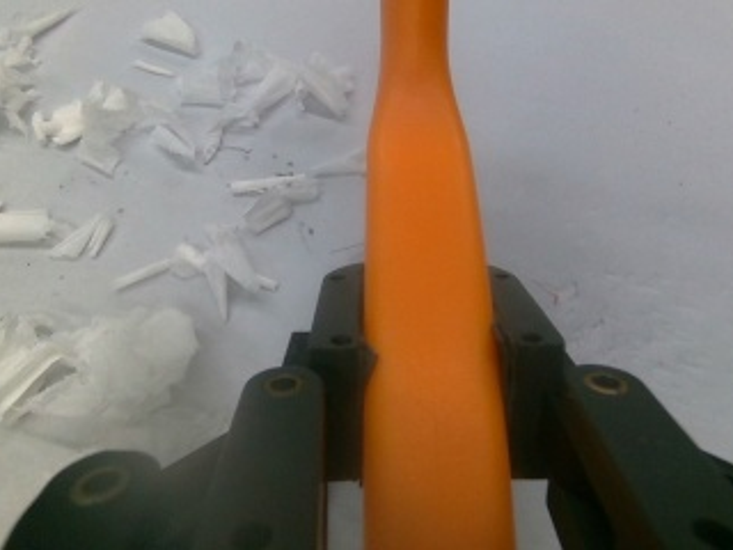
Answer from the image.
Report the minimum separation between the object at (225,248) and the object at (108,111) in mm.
47
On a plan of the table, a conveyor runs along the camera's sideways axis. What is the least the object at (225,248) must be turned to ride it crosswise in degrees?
29
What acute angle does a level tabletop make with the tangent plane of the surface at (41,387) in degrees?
36
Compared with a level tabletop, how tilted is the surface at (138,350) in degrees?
16
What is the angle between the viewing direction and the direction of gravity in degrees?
28
